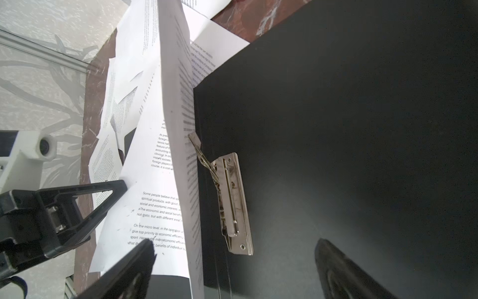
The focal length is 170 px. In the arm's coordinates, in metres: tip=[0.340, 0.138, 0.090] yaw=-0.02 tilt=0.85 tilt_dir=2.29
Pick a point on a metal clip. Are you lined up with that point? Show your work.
Metal clip: at (233, 202)
Spot straight below the gripper: (282, 217)
Error right in the picture ~ -0.049 m
Error up in the picture ~ 0.010 m
Picture right, in the arm's axes = (cos(yaw), sin(yaw)) = (cos(-0.02), sin(-0.02)) = (1.000, -0.020)
Picture up, in the arm's axes = (-sin(yaw), cos(yaw)) = (0.020, 1.000)
Move = error right * picture right + error up * picture up = -0.049 * (1.000, -0.020) + 0.010 * (0.020, 1.000) = (-0.049, 0.011) m
Target = tip + move = (0.340, 0.138) + (-0.049, 0.011) = (0.291, 0.149) m
Length of the move = sqrt((-0.049)**2 + 0.011**2) = 0.050 m
Lined up (within 0.02 m)? 0.050 >= 0.02, so no
